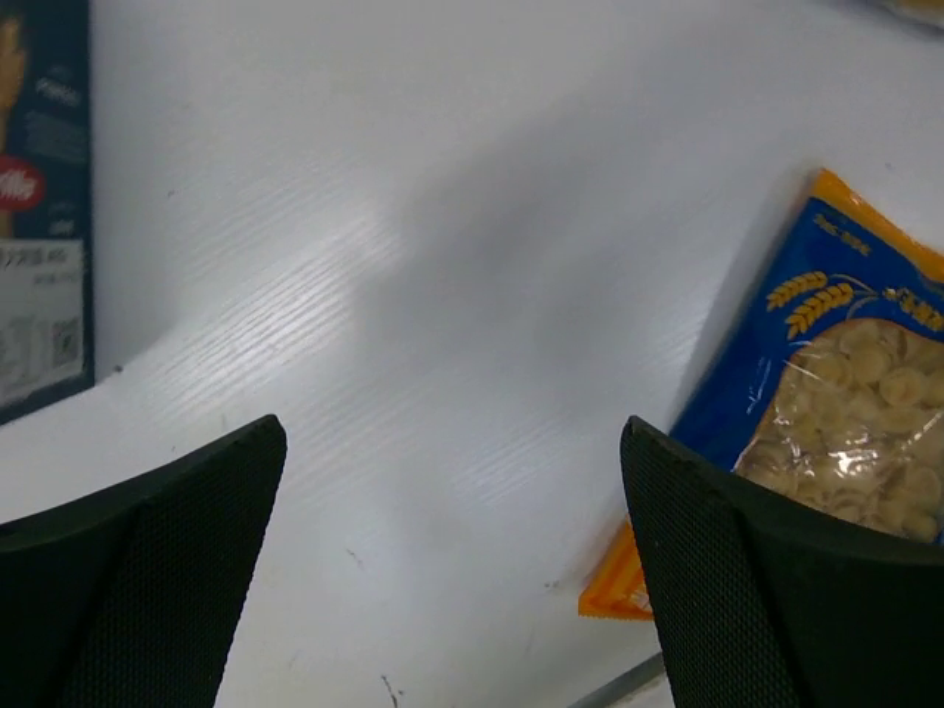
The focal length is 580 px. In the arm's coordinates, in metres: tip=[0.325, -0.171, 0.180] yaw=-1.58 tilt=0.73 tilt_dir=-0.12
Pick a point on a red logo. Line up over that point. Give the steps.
Red logo: pixel (18, 183)
Spot straight below the gripper: (432, 341)
Gap right in the image ≈ -0.169 m
Gap up in the image ≈ 0.072 m
Image right, in the arm's axes = (cos(yaw), sin(yaw)) = (cos(-1.58), sin(-1.58)) = (-0.009, -1.000)
Image up, in the arm's axes = (-sin(yaw), cos(yaw)) = (1.000, -0.009)
Move = gap right · image right + gap up · image up = -0.169 · (-0.009, -1.000) + 0.072 · (1.000, -0.009) = (0.074, 0.168) m
Goal = tip + move = (0.325, -0.171) + (0.074, 0.168) = (0.399, -0.003) m
Distance to move = √(0.074² + 0.168²) = 0.184 m
Already lined up (within 0.02 m)? 0.184 ≥ 0.02, so no
